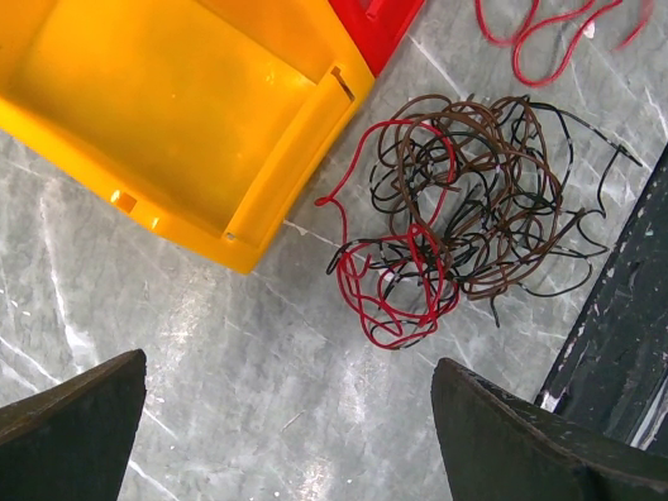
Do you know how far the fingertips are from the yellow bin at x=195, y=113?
About 18.5 cm.
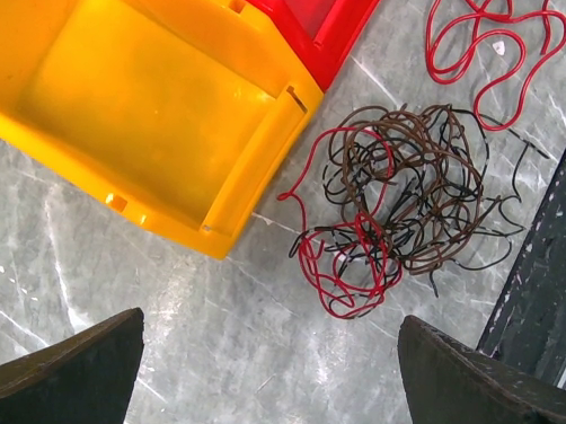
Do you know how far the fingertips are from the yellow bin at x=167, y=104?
About 20.2 cm.
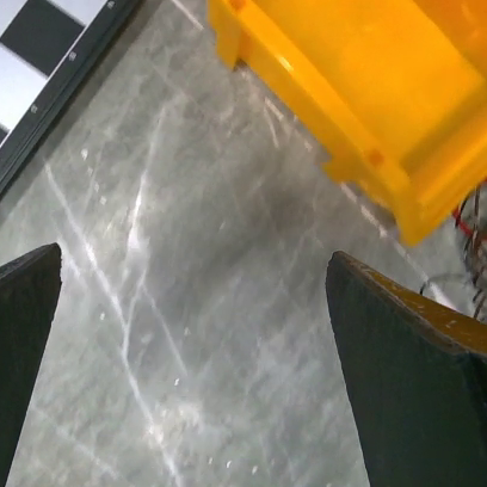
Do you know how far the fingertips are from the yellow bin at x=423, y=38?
About 21.4 cm.
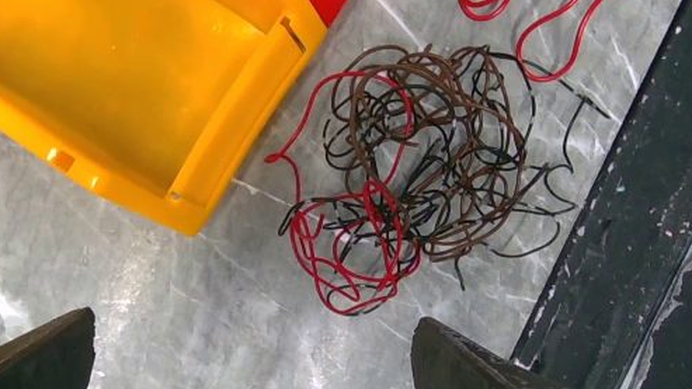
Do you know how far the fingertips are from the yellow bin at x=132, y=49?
About 19.7 cm.
